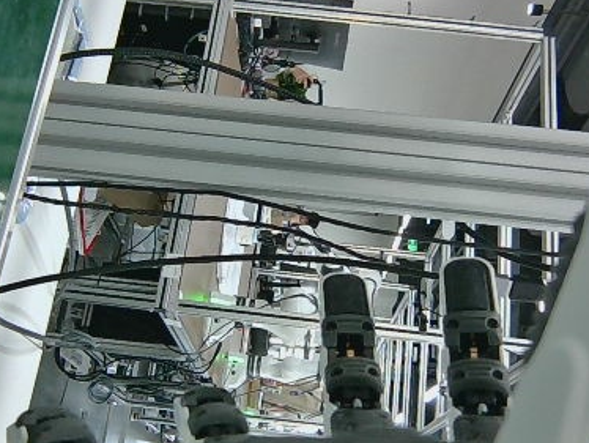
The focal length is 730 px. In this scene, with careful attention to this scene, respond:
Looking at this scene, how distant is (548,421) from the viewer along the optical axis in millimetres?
95

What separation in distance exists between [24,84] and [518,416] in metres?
0.255

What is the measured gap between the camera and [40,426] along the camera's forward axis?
0.588ft

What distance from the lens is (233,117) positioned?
0.459m

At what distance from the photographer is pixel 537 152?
0.453 metres

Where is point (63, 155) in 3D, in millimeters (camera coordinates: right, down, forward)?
(-142, -41, 447)

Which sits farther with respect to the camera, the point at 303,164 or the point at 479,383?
the point at 303,164

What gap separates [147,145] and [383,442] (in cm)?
35.8

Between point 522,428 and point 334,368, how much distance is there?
14.2 centimetres

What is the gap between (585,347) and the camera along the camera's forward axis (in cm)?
9.4

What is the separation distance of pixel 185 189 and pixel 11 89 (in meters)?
0.177

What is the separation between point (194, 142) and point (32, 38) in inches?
6.18

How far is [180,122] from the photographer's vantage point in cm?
45.5

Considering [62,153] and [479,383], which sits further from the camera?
[62,153]

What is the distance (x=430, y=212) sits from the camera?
1.484 feet

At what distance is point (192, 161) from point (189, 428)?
0.822 ft

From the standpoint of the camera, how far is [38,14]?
0.995 feet

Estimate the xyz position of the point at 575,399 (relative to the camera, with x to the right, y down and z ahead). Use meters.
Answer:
(0.036, 0.023, 0.093)

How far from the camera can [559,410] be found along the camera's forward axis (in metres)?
0.094

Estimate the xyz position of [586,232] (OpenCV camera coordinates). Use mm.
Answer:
(41, 2, 103)
